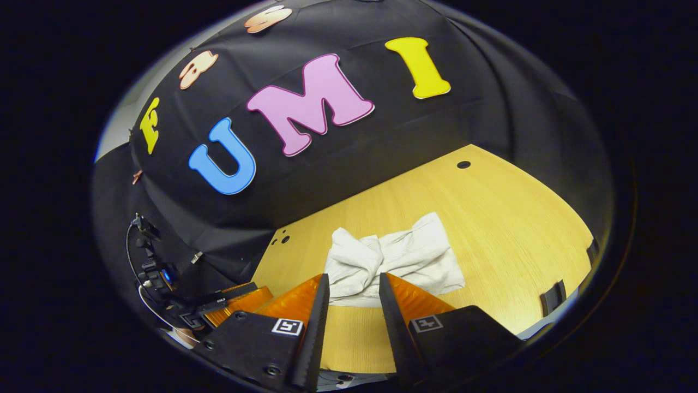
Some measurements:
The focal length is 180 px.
What's the z-distance of the spot at pixel (310, 139) from the camera?
Answer: Somewhere near 0.579 m.
Between the spot at pixel (466, 103) and the spot at pixel (415, 130), how far is it?
Answer: I'd say 0.305 m.
Determine the distance from the spot at pixel (310, 139) to the spot at pixel (350, 321).
Answer: Roughly 0.629 m.
What's the spatial distance between the spot at pixel (265, 282) and the spot at pixel (407, 166)?
Answer: approx 0.803 m
please estimate depth for the spot at pixel (415, 130)
Answer: I'd say 0.600 m.
quick check: the spot at pixel (350, 321) or the spot at pixel (441, 189) closer to cam?
Answer: The spot at pixel (350, 321) is nearer.
